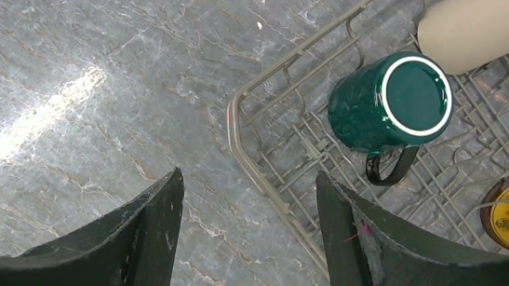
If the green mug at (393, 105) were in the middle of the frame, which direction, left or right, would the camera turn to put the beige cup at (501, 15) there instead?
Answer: right
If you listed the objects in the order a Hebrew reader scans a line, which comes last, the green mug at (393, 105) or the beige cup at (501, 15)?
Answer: the green mug
